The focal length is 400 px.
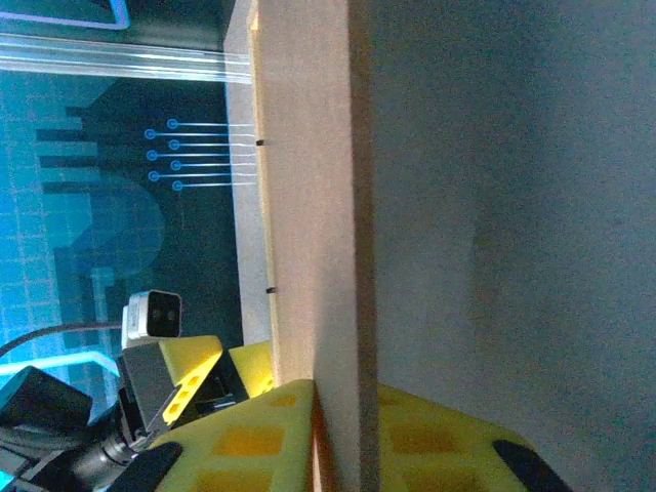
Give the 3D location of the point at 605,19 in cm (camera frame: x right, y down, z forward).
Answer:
(6.2, -5.2, 9.0)

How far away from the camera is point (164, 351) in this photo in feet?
0.910

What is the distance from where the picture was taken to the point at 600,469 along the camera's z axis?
0.100m

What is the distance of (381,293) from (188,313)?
632 mm

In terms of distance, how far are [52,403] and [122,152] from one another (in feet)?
1.631

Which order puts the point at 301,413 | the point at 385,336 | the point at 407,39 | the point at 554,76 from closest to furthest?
the point at 301,413, the point at 554,76, the point at 407,39, the point at 385,336

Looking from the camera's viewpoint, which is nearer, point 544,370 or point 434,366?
point 544,370

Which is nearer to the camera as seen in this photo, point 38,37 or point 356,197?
point 356,197

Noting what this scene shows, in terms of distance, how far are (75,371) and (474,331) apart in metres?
0.767

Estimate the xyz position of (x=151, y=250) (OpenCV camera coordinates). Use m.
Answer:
(-0.323, 0.001, 0.724)

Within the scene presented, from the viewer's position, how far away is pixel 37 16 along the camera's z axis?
559 mm

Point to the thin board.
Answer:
[309, 205]

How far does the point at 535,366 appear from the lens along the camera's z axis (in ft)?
0.382

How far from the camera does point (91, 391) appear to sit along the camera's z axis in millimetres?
707

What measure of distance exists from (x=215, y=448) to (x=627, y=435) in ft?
0.305

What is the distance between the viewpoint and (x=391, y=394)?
8.2 centimetres

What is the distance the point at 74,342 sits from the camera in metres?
0.692

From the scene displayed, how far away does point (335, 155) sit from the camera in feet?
0.197
